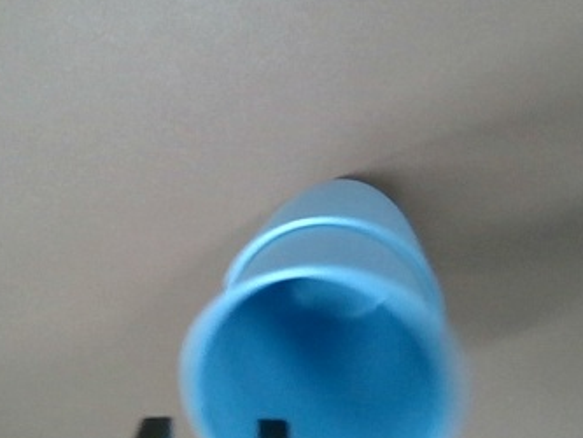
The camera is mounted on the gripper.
the camera and the sky blue cup seen at x=326, y=379 less than 50cm apart?

yep

Need depth of the spot at x=200, y=205 from the camera.

about 34.8cm

What depth does the camera see the spot at x=536, y=274 at?

about 33.6cm

Can you tell how far the spot at x=468, y=95 is from the camera?

about 31.5cm

At what distance from the camera does the spot at x=573, y=167 appear?

about 31.8cm

Tell me: the spot at x=273, y=261 or the spot at x=238, y=228, which is nearer the camera?

the spot at x=273, y=261

What distance is there between the spot at x=200, y=205 and the sky blue cup seen at x=326, y=379?

about 12.1cm

